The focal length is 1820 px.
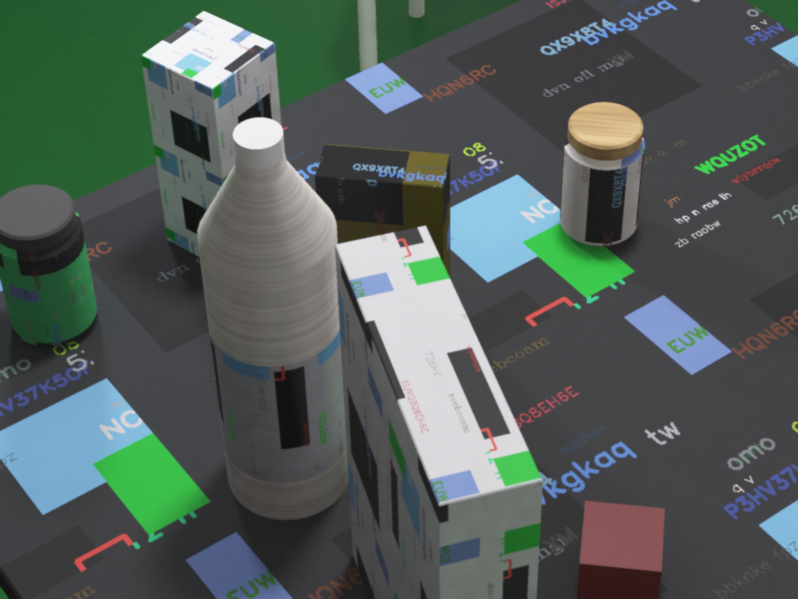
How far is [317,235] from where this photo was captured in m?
1.129

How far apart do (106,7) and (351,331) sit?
239.0cm

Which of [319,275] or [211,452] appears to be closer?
[319,275]

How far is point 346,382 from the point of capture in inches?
44.22

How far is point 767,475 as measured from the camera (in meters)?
1.301

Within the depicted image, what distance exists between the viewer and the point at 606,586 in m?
1.194

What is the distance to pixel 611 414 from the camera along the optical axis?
4.416 ft

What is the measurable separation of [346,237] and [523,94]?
1.178 feet

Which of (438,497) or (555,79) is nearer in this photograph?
(438,497)

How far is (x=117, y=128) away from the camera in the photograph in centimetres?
308.0

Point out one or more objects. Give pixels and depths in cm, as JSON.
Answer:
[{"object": "block", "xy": [620, 551], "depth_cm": 118.8}, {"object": "box", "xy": [429, 435], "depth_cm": 94.8}]

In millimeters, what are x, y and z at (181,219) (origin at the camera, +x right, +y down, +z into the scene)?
(-174, -64, 1461)

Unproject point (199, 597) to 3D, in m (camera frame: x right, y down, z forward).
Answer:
(-0.135, 0.201, 1.233)

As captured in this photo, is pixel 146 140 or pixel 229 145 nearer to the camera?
pixel 229 145

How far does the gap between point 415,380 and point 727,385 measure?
0.455m

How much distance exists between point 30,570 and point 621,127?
55.8 cm

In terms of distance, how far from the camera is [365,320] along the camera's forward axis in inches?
39.82

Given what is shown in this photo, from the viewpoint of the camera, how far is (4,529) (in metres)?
1.278
